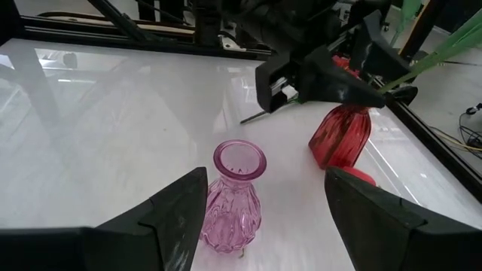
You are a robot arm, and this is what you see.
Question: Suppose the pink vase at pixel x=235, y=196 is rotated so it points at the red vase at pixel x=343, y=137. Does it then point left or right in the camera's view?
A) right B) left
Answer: A

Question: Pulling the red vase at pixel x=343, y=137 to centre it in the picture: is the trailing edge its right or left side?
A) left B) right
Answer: B

